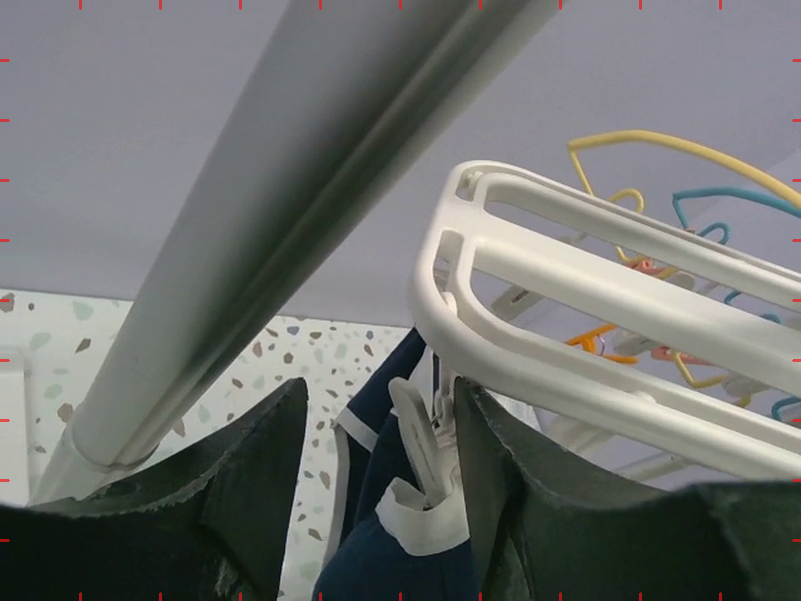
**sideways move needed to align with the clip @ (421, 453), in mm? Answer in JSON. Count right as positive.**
{"right_mm": 12}

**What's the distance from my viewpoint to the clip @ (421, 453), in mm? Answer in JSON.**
{"estimate_mm": 163}

